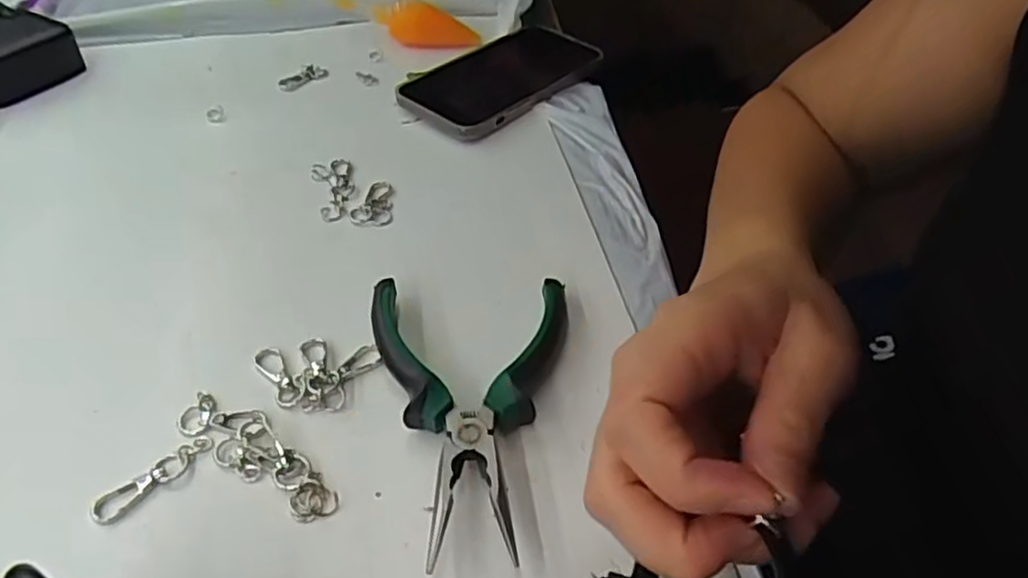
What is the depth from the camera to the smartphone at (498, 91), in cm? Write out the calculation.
Edges: (423, 120), (582, 41)
True span across the view ~ 13.4 cm
Apparent span = sqrt((582 - 423)**2 + (120 - 41)**2) = 178 px
Focal length ~ 700 px
Depth = focal length * true span / apparent span = 700 * 13.4 / 178 = 52.7 cm
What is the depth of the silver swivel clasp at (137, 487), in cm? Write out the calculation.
Edges: (92, 520), (189, 451)
True span across the view ~ 5.0 cm
Apparent span = sqrt((189 - 92)**2 + (520 - 451)**2) = 119 px
Depth = focal length * true span / apparent span = 700 * 5.0 / 119 = 29.4 cm
